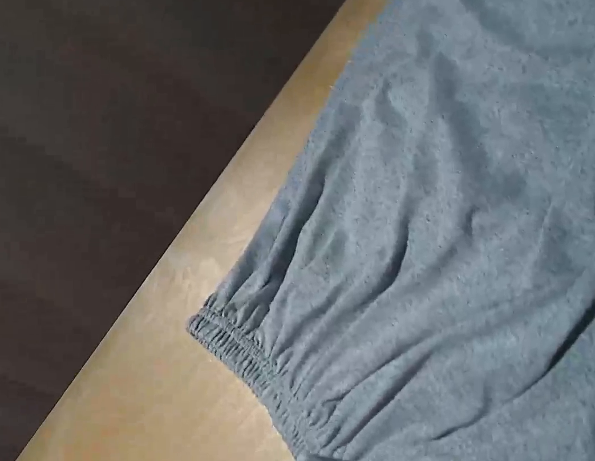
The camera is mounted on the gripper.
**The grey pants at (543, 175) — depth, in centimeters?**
25.1cm

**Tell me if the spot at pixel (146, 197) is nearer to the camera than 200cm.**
Yes

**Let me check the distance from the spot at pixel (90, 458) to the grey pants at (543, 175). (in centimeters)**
38.4cm

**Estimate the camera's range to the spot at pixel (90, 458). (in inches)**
16.8in

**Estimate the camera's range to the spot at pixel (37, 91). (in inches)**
34.1in

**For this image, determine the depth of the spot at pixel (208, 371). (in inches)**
14.5in

